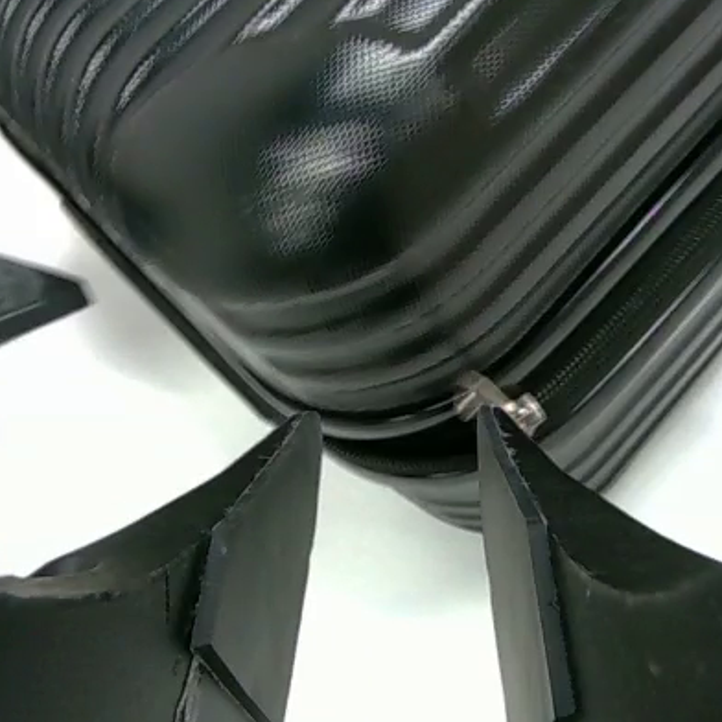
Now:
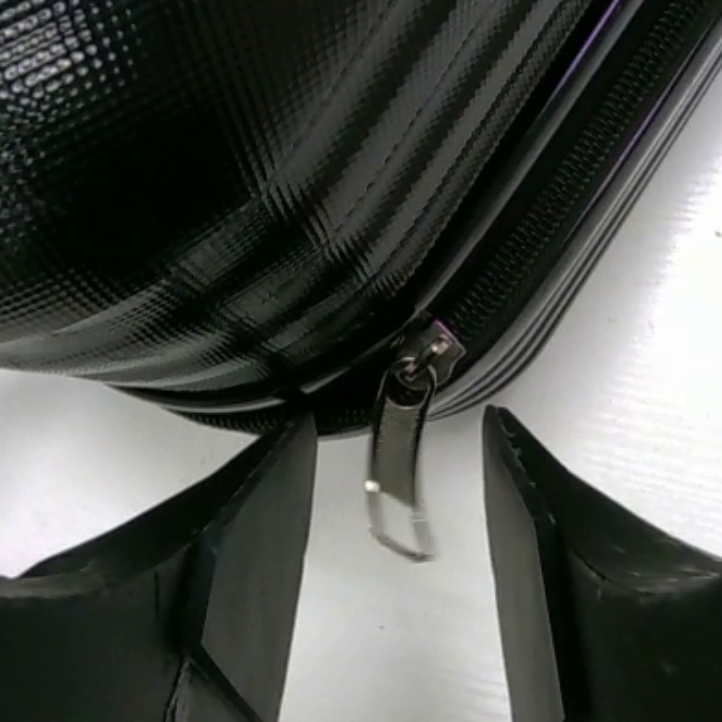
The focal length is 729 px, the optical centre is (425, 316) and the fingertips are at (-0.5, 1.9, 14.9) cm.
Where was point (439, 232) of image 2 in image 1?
[531, 324]
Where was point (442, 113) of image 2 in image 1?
[545, 227]
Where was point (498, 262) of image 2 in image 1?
[584, 351]
